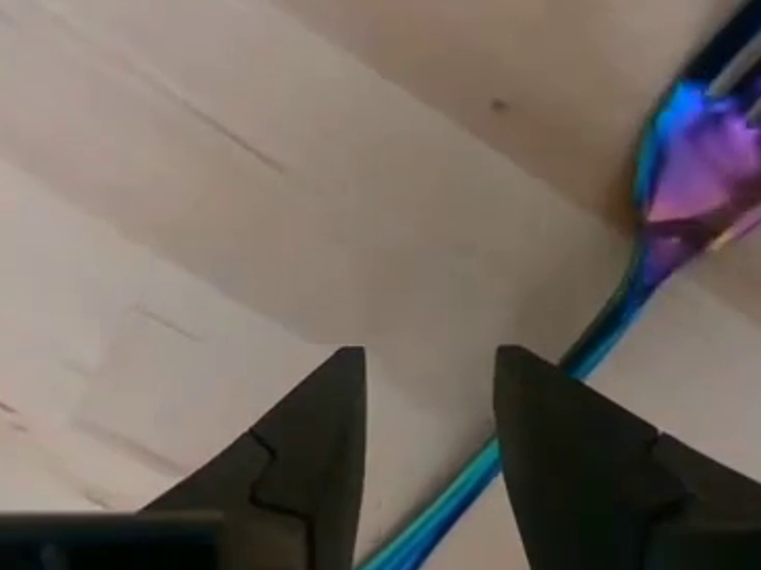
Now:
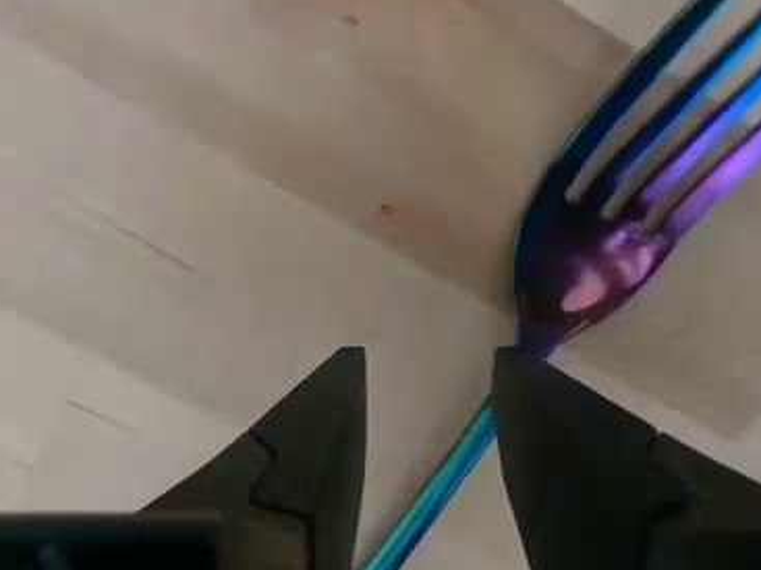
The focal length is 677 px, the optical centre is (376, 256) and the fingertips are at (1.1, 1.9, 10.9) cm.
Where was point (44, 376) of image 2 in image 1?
[114, 280]
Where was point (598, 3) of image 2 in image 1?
out of view
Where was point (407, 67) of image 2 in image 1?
out of view
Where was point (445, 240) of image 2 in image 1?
[560, 145]
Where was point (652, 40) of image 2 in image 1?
out of view
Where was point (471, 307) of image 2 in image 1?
[584, 224]
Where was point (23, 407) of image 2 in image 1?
[89, 312]
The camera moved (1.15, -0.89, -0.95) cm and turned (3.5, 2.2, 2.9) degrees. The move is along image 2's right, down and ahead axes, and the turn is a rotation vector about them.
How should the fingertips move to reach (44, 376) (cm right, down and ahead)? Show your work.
Match in image 1: (114, 280)
Lens distortion: small
Corrected for the turn = (114, 280) rotated by (-3.5, -2.2, -2.9) degrees = (85, 336)
Shift in x = 85 - 44 = 41 px
Pixels from centre = 85 - 376 = -291 px
Depth = (focal length * move right - pixels from centre * move ahead) / shift = (677 * 1.15 - (-291) * (-0.95)) / 41 = (778.55 - 276.45) / 41 = 502.1 / 41 = 12.2 cm
Right of the camera = (x - centre x) * depth / focal length = (44 - 376) * 12.2 / 677 = -6.0 cm
Down from the camera = (y - centre y) * depth / focal length = (376 - 256) * 12.2 / 677 = 2.2 cm
From the fingertips = (right, down, depth) - fingertips = (-6.0, 2.2, 12.2) - (1.1, 1.9, 10.9) = (-7.1, 0.3, 1.3) cm
Is that point where the fingertips would close? no
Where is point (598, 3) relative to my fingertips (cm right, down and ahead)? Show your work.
Match in image 1: out of view, so can't triangulate
Depth by eye ≈ 9.5 cm
Right of the camera = (x - centre x) * depth / focal length = (598 - 376) * 9.5 / 677 = 3.1 cm
Down from the camera = (y - centre y) * depth / focal length = (3 - 256) * 9.5 / 677 = -3.6 cm
From the fingertips = (right, down, depth) - fingertips = (3.1, -3.6, 9.5) - (1.1, 1.9, 10.9) = (2.0, -5.5, -1.4) cm
Is that point where the fingertips would close? no
